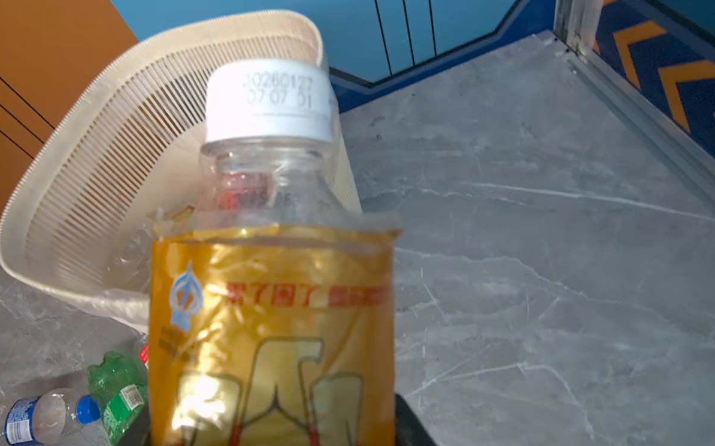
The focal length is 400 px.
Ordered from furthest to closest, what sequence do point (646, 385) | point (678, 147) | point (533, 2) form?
point (533, 2)
point (678, 147)
point (646, 385)

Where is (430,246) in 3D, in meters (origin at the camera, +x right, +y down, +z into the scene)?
(0.081, 0.024, 0.520)

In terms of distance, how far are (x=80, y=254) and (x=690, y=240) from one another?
0.580 meters

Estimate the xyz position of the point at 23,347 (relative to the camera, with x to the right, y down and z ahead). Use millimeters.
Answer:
(-538, 191, 576)

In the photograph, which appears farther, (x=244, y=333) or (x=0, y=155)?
(x=0, y=155)

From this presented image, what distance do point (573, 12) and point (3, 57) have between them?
80.9 cm

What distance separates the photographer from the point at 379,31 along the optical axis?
1.971 ft

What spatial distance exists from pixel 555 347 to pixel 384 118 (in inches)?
14.16

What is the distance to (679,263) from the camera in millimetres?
460

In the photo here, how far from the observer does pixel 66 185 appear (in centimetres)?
31.8

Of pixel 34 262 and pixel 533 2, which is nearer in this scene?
pixel 34 262

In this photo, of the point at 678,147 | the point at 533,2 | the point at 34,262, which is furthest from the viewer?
the point at 533,2

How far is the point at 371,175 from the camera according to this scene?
593 millimetres

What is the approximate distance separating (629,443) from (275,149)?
0.433 meters

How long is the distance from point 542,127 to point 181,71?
1.489 ft

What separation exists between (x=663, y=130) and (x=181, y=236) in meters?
0.662

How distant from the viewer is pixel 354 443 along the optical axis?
0.072 metres

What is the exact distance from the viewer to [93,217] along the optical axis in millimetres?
347

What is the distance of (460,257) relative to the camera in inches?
19.87

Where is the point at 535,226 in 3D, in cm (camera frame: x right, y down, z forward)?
(19.2, 0.1, 50.6)

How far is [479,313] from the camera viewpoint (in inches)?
18.54

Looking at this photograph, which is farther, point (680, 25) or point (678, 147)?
point (678, 147)

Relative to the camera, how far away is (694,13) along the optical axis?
1.639 feet
